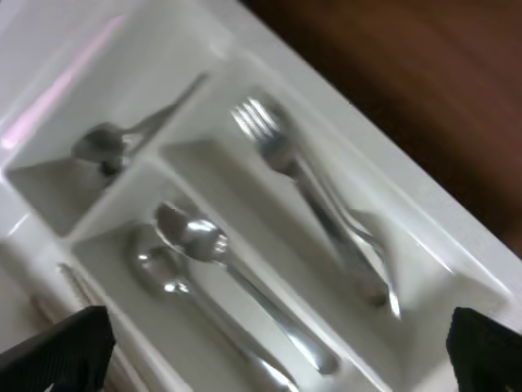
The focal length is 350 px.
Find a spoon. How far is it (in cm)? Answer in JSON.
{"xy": [188, 232], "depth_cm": 28.5}
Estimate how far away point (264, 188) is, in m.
0.288
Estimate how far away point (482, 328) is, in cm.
8.0
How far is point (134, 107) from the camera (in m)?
0.307
